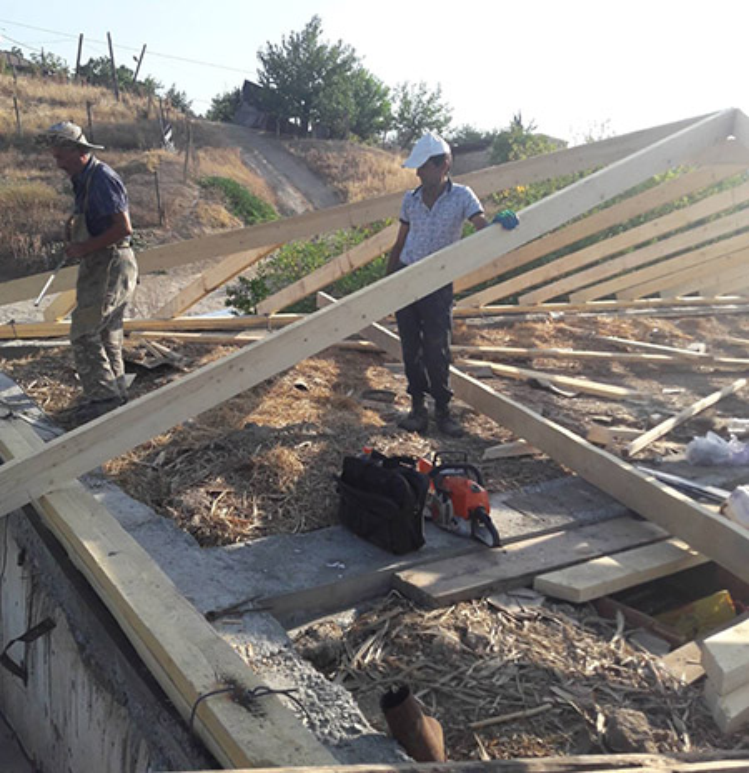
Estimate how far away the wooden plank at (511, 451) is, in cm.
465.2
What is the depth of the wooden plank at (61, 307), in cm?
689.5
